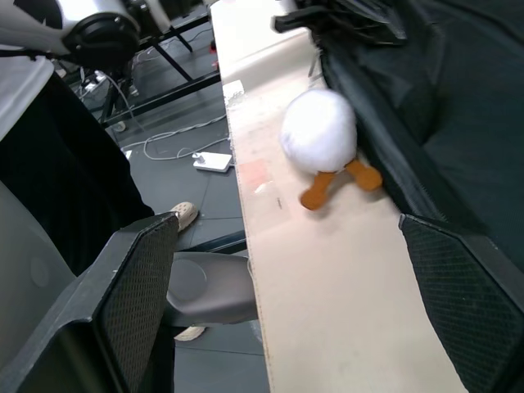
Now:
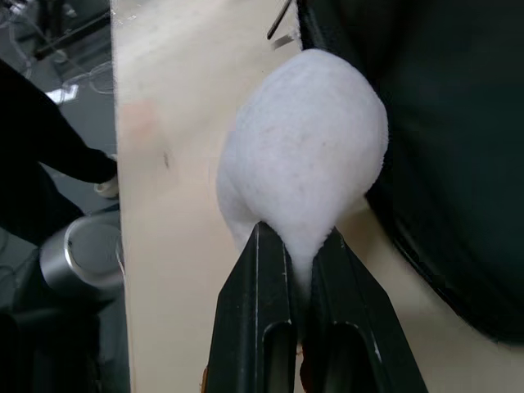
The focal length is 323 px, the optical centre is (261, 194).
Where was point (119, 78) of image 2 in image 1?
[236, 145]
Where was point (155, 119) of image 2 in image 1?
[268, 174]
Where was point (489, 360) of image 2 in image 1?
out of view
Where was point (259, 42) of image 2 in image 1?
hidden
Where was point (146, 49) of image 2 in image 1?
[255, 127]
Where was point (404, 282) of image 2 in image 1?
hidden
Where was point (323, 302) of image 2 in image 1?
on the gripper
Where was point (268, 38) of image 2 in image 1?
hidden
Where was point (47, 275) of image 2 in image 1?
hidden
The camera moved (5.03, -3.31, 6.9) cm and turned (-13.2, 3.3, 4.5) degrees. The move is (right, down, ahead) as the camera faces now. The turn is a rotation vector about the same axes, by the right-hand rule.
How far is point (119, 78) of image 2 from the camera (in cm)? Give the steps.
In image 1: (236, 145)
Lens distortion: small
Without the rotation = (236, 145) rotated by (13.2, -3.3, -4.5) degrees = (208, 67)
Shift in x = 208 - 119 = 89 px
Pixels from centre = 208 - 261 = -53 px
Depth = (focal length * move right - pixels from centre * move ahead) / shift = (323 * 5.03 - (-53) * 6.9) / 89 = (1624.69 - (-365.7)) / 89 = 1990.39 / 89 = 22.4 cm
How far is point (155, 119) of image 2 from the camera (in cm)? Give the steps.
In image 1: (268, 174)
Lens distortion: small
Without the rotation = (268, 174) rotated by (13.2, -3.3, -4.5) degrees = (245, 97)
Shift in x = 245 - 155 = 90 px
Pixels from centre = 245 - 261 = -16 px
Depth = (focal length * move right - pixels from centre * move ahead) / shift = (323 * 5.03 - (-16) * 6.9) / 90 = (1624.69 - (-110.4)) / 90 = 1735.09 / 90 = 19.3 cm
